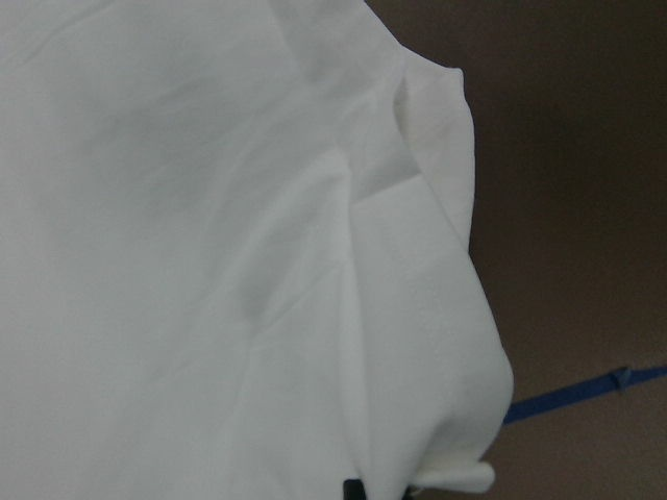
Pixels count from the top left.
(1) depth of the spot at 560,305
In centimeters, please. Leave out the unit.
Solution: 25.4
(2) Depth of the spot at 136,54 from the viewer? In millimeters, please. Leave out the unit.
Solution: 283
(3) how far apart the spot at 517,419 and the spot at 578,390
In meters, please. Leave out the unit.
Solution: 0.035
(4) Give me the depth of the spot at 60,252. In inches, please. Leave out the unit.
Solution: 11.7
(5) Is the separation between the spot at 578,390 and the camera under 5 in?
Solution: No
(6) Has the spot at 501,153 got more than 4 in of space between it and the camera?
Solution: Yes
